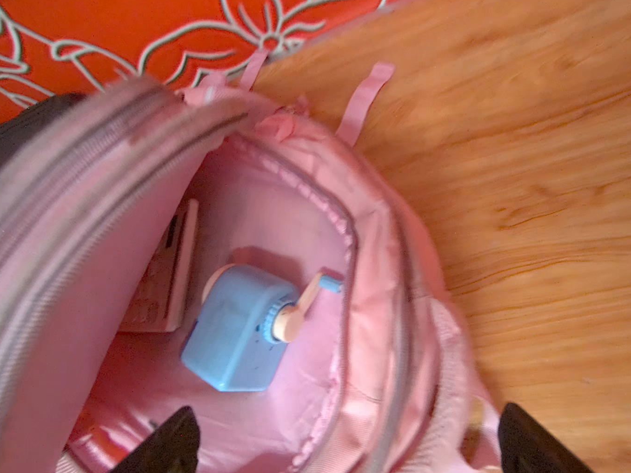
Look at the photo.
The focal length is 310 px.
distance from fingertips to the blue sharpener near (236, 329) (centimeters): 15.2
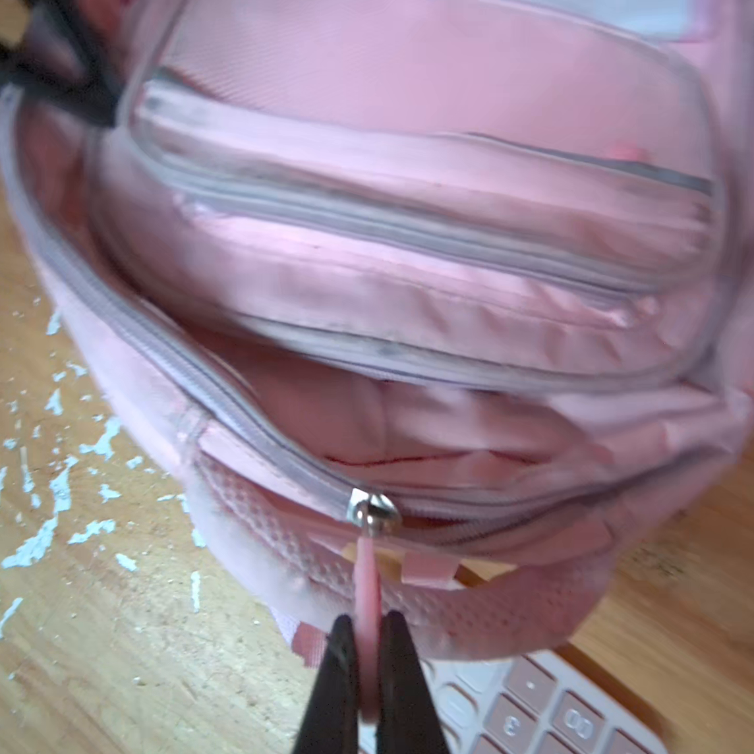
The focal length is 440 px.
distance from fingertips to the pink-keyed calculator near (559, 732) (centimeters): 15.0
